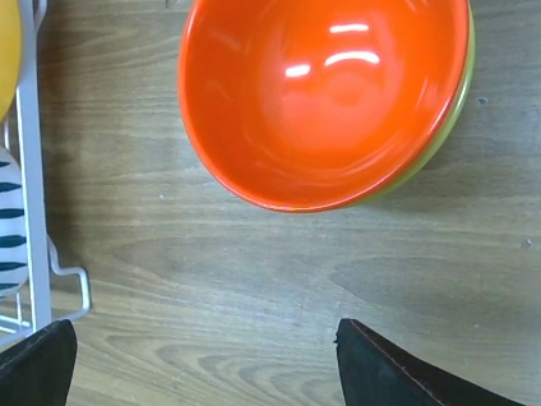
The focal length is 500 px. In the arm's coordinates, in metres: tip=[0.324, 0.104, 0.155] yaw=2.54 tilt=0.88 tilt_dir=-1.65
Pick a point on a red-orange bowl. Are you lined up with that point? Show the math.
Red-orange bowl: pixel (320, 64)
Where the gripper would land if lowered vertically: (347, 269)
Gap right in the picture ~ 0.004 m
Gap up in the picture ~ 0.093 m
Picture right, in the arm's axes = (cos(yaw), sin(yaw)) = (cos(2.54), sin(2.54)) = (-0.824, 0.566)
Picture up, in the arm's axes = (-sin(yaw), cos(yaw)) = (-0.566, -0.824)
Move = gap right * picture right + gap up * picture up = 0.004 * (-0.824, 0.566) + 0.093 * (-0.566, -0.824) = (-0.056, -0.074) m
Target = tip + move = (0.324, 0.104) + (-0.056, -0.074) = (0.268, 0.030) m
Distance to move = sqrt((-0.056)**2 + (-0.074)**2) = 0.093 m
Lined up (within 0.02 m)? 0.093 >= 0.02, so no
